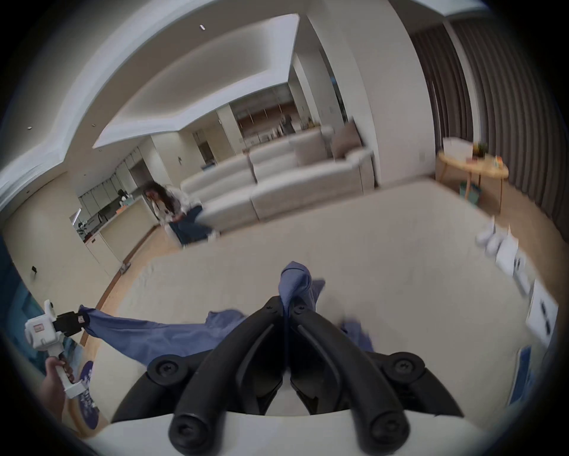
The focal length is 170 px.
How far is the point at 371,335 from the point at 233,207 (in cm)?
174.0

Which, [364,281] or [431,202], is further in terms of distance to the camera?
[431,202]

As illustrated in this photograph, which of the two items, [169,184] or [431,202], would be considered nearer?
[431,202]

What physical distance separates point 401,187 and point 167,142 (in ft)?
18.878

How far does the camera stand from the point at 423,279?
32.6 cm

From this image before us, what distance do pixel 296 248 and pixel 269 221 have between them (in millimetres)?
1231

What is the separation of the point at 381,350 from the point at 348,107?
2.066 meters

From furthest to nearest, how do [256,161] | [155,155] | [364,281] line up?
[155,155] > [256,161] > [364,281]

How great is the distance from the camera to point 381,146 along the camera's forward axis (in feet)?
4.156

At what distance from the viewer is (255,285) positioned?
0.524 m

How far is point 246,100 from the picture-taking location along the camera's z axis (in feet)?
13.745

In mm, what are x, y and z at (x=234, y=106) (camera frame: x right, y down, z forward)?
(-1564, -3832, 4253)

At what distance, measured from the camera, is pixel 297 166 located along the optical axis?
6.417 feet

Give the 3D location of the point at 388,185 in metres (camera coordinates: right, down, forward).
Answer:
(1.057, -0.437, 1.477)

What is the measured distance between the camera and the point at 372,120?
45.14 inches

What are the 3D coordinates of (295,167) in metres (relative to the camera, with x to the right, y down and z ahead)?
(0.130, -0.735, 1.967)

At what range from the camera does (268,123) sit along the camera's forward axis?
4.651 m

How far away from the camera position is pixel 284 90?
4.067 metres

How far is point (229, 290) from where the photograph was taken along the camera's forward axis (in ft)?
1.774

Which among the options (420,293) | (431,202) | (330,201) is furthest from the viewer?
(330,201)

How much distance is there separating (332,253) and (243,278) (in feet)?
1.044

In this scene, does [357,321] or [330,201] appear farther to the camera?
[330,201]

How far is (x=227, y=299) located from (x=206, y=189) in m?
2.116
